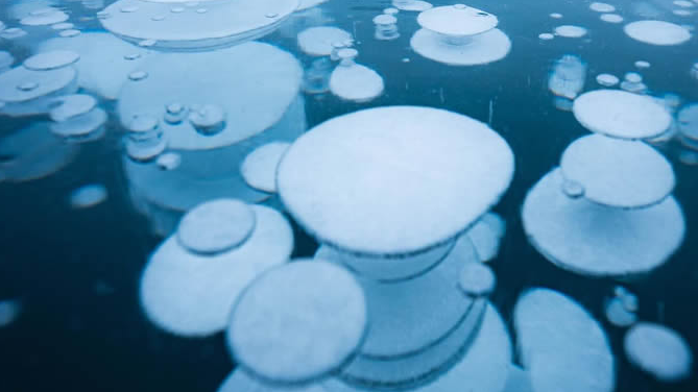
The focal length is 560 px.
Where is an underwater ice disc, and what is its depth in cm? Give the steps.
Pixel: (394, 178)
Endpoints: (280, 189), (511, 166)
Apparent size = √((511 - 280)² + (189 - 166)²) = 232 px
Physical size ≈ 38.6 cm
Distance from the camera = focal length · physical size / apparent size = 560 · 38.6 / 232 = 93.2 cm
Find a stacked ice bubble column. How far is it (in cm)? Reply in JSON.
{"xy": [201, 83], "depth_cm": 146.2}
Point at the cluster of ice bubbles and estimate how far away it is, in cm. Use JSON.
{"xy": [382, 340], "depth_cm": 80.1}
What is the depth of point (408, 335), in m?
0.808
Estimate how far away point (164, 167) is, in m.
1.141
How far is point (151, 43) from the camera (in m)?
1.691
